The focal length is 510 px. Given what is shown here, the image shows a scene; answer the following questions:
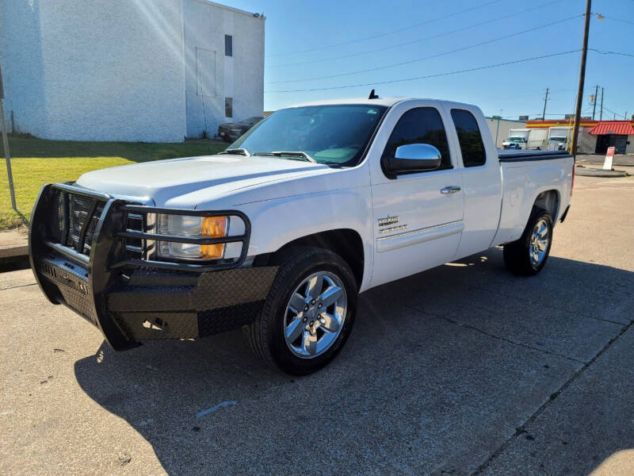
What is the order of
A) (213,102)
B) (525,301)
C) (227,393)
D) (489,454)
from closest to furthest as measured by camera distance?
(489,454)
(227,393)
(525,301)
(213,102)

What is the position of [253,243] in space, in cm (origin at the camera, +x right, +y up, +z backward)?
(-37, -3, -297)

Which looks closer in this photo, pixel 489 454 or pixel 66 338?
pixel 489 454

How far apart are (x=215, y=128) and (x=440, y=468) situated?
1191 inches

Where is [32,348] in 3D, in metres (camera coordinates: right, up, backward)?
(-2.10, -0.82, -3.79)

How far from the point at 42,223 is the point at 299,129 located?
2.11 meters

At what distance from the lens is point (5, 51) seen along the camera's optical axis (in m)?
22.5

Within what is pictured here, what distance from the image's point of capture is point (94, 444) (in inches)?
106

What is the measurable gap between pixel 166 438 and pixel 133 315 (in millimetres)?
692

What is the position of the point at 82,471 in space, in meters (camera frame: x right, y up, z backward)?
(-1.13, -1.13, -2.48)

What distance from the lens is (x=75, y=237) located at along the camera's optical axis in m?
3.34

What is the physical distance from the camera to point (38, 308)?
4.60 metres

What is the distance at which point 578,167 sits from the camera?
2969 cm

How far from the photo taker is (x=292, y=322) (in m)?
3.35

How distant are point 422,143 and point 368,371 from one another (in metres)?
1.81

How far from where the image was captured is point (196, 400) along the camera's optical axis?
316 centimetres

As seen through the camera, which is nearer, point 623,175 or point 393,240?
point 393,240

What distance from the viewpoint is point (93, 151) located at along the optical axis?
56.9ft

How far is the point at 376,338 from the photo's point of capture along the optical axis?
4.16 metres

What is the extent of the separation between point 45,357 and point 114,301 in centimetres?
127

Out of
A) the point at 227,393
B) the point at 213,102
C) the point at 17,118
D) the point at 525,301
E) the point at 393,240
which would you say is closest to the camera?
the point at 227,393

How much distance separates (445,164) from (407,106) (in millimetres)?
632

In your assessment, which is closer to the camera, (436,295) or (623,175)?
(436,295)
